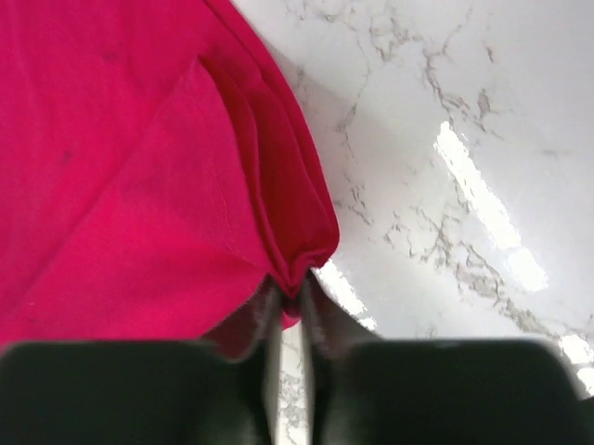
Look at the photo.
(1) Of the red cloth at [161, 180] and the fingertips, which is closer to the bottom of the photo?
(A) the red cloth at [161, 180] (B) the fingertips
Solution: B
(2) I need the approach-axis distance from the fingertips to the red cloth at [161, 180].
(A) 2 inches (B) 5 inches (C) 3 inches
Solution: C
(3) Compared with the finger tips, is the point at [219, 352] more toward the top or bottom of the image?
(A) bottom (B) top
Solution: A
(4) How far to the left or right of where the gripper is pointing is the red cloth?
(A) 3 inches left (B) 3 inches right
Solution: A
